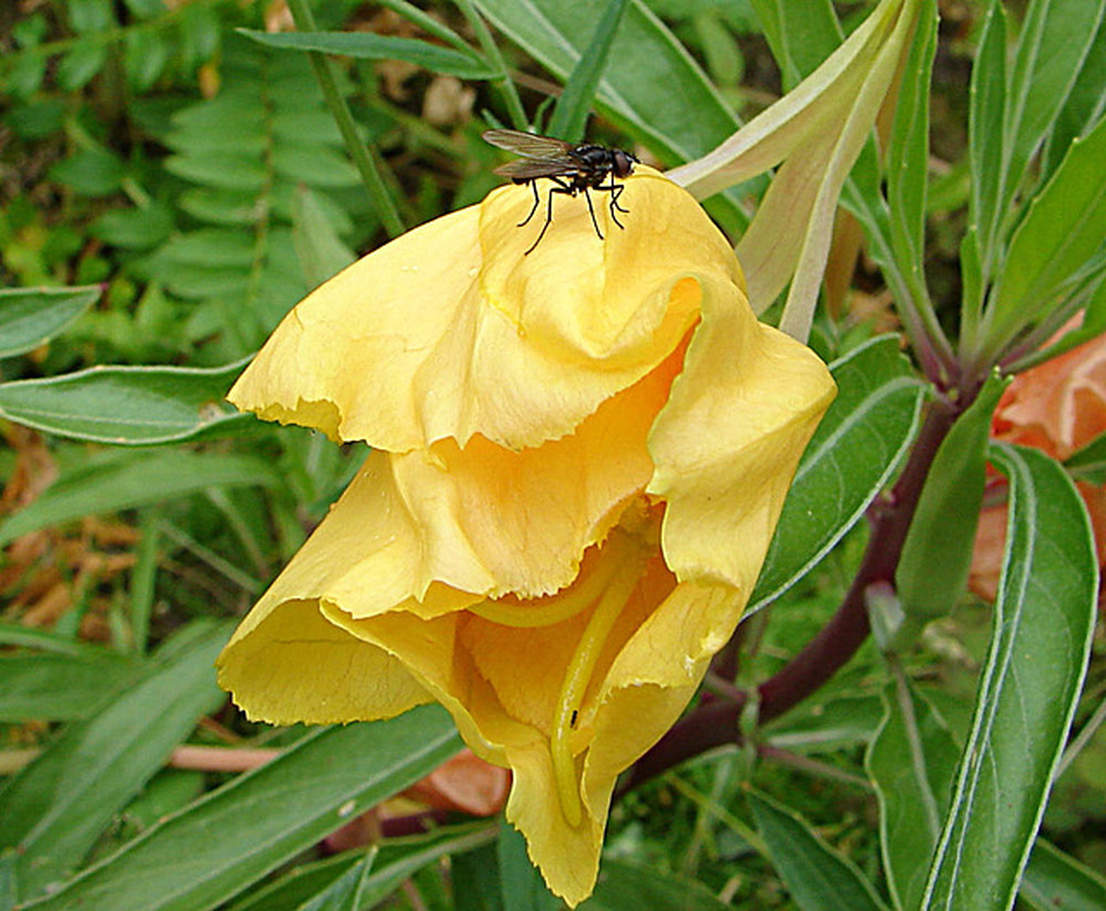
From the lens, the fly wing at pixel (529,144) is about 10.1 centimetres away.
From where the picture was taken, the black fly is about 9.8 centimetres away.
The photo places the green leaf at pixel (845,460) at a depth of 11.2 centimetres.
